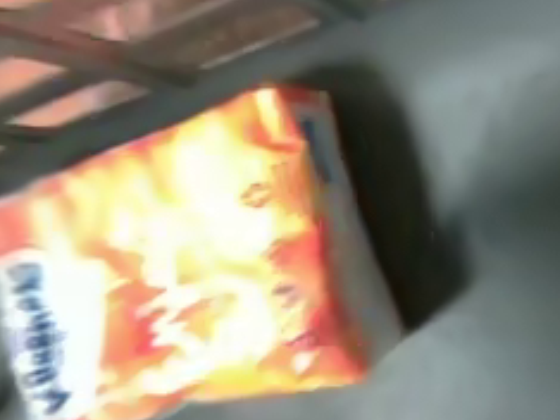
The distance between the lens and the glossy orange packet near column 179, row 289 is 14 centimetres.
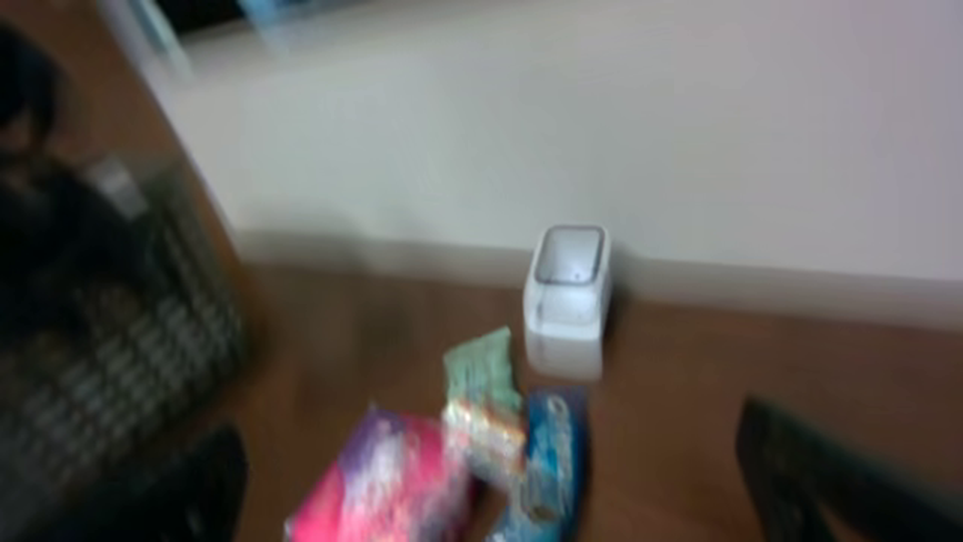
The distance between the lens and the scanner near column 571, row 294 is 52 centimetres.
